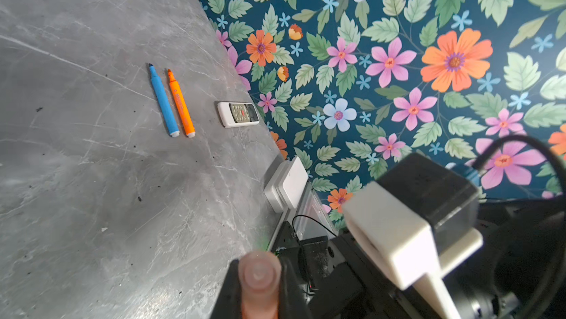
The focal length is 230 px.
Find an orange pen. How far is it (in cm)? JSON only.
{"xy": [189, 128], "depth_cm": 39.2}
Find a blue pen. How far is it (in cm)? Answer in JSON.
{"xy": [159, 89], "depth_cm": 37.2}
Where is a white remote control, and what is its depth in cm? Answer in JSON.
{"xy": [238, 113], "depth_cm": 51.9}
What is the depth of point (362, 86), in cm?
57.3
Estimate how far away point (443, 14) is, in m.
0.460
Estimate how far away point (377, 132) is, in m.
0.603
